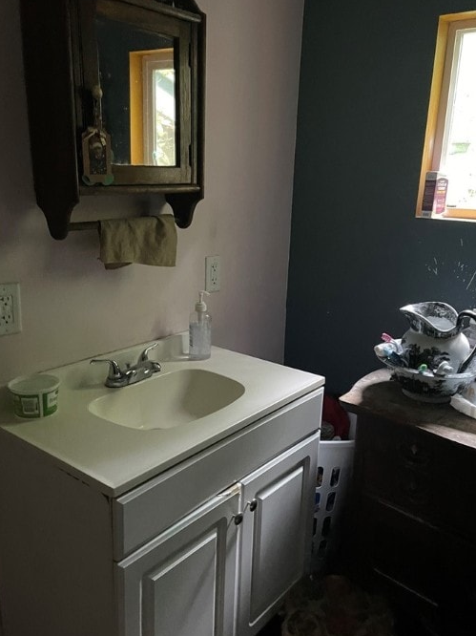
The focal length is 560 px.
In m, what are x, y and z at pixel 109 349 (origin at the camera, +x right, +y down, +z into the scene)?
(-0.37, 0.09, 1.60)

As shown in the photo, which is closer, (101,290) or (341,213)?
(101,290)

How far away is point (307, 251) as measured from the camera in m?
2.19

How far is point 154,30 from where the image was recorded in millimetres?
1353

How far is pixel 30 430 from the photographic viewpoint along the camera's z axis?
1220 millimetres

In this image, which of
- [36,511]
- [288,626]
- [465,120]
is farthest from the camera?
[465,120]

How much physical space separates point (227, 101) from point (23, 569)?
1459mm

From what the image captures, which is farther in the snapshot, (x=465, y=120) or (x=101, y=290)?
(x=465, y=120)

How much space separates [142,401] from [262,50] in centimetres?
123

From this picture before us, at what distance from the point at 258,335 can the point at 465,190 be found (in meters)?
0.89

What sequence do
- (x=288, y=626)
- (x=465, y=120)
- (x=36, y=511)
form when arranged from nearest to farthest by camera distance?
(x=36, y=511) < (x=288, y=626) < (x=465, y=120)

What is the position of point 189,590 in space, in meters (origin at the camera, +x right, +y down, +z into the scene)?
(-0.11, 0.62, 1.26)

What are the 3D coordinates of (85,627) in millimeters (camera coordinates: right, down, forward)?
(-326, 662, 1181)

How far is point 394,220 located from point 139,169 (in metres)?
0.96

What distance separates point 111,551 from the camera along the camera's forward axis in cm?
106

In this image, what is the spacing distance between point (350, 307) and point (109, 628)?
4.50 feet

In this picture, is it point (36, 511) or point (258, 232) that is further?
point (258, 232)

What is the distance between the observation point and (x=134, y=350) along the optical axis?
1620mm

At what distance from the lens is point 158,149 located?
145 centimetres

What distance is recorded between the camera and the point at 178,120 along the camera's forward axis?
147cm

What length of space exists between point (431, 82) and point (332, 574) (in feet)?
5.36

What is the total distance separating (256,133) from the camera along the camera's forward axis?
1944 millimetres

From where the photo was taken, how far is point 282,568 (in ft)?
5.34
